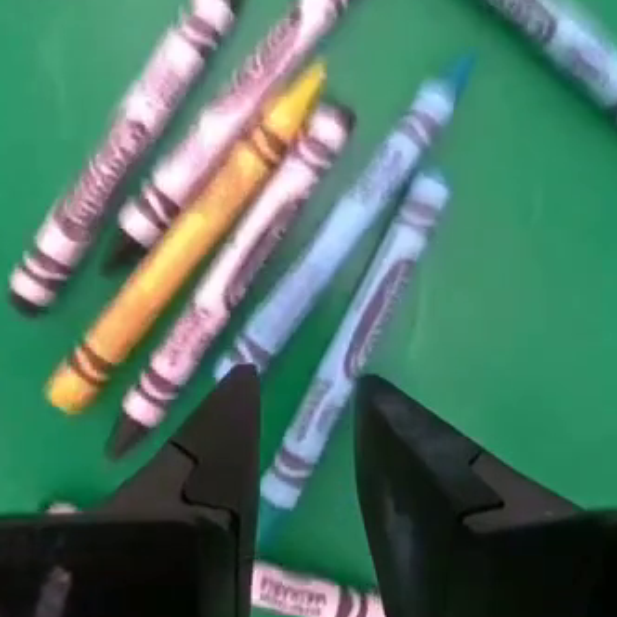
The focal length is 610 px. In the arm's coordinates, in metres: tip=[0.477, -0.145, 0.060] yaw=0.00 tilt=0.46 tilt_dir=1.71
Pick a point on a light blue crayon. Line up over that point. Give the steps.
Light blue crayon: pixel (367, 315)
Where the gripper would land: (304, 393)
Error right in the picture ≈ 0.013 m
Error up in the picture ≈ 0.017 m
Picture right, in the arm's axes = (cos(yaw), sin(yaw)) = (cos(0.00), sin(0.00)) = (1.000, 0.000)
Picture up, in the arm's axes = (-sin(yaw), cos(yaw)) = (0.000, 1.000)
Move = error right · picture right + error up · picture up = 0.013 · (1.000, 0.000) + 0.017 · (0.000, 1.000) = (0.013, 0.017) m
Goal = tip + move = (0.477, -0.145) + (0.013, 0.017) = (0.490, -0.128) m
Length of the move = √(0.013² + 0.017²) = 0.021 m
Lined up to begin with (within 0.02 m)? 0.021 ≥ 0.02, so no
